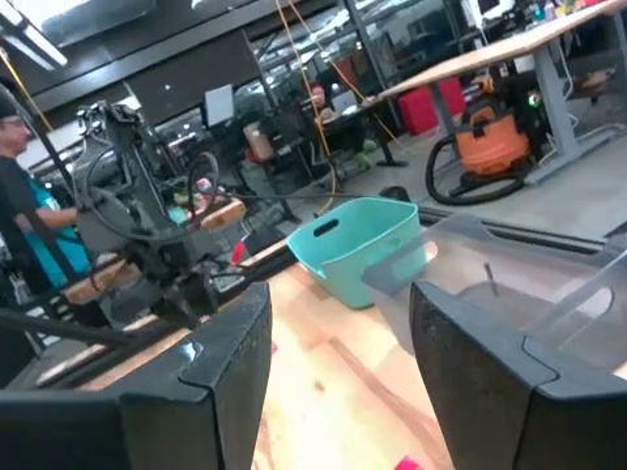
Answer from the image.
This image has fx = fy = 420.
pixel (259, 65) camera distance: 3.88 meters.
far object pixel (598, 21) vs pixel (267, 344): Pixel (598, 21).
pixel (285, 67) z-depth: 3.98 meters.
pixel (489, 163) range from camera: 2.92 meters.
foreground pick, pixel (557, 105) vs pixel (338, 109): Pixel (557, 105).
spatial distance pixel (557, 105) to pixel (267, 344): 3.05 meters.
